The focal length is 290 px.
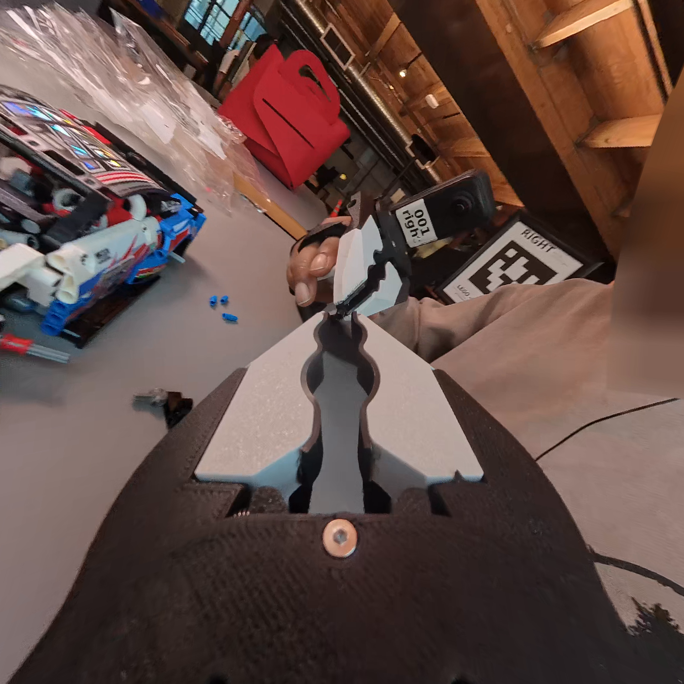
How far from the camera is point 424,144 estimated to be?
12.642 feet

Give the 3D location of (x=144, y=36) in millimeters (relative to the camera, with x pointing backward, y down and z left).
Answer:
(-429, -457, 295)

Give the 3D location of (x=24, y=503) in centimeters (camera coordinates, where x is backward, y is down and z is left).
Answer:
(-10.5, 5.9, 11.6)

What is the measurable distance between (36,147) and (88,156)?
2.5 cm

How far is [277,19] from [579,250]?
6.833 m

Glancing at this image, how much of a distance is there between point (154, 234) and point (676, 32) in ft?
11.854

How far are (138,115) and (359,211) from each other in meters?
0.384

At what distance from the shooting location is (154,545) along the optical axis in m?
0.052

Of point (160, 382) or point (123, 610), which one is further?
point (160, 382)

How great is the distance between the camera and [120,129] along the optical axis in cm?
39.8

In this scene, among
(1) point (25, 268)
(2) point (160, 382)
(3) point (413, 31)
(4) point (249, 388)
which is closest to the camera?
(4) point (249, 388)

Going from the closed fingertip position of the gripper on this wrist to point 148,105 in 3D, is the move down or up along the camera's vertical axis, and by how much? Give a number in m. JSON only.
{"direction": "up", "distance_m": 0.303}

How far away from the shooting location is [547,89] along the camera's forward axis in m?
3.170

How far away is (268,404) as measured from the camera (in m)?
0.082

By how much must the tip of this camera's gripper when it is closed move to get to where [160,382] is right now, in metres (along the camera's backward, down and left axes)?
(-0.024, 0.039, 0.112)

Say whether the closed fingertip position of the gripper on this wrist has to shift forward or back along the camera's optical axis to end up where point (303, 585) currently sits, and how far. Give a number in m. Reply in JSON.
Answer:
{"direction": "back", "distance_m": 0.108}

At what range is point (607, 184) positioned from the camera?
366.5 cm

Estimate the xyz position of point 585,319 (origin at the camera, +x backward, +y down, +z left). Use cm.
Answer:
(-29.8, -2.4, -25.3)

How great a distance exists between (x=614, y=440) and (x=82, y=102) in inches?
26.30

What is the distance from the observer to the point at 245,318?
29.3 centimetres

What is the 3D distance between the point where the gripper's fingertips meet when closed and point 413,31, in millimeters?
5121

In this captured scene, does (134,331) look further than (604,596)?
Yes

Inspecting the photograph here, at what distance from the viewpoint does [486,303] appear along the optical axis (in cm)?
40.6

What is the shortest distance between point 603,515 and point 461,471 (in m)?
0.199

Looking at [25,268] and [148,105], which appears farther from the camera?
[148,105]

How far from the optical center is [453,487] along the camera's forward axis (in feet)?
0.204

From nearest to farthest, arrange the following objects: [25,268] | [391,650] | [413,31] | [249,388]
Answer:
[391,650], [249,388], [25,268], [413,31]
